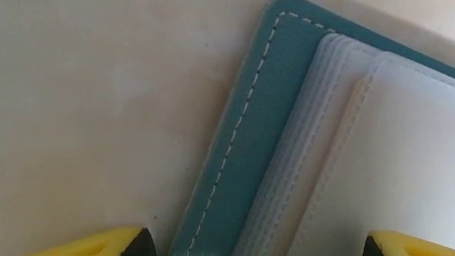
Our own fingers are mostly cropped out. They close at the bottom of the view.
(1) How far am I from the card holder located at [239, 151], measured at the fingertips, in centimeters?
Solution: 2.1 centimeters
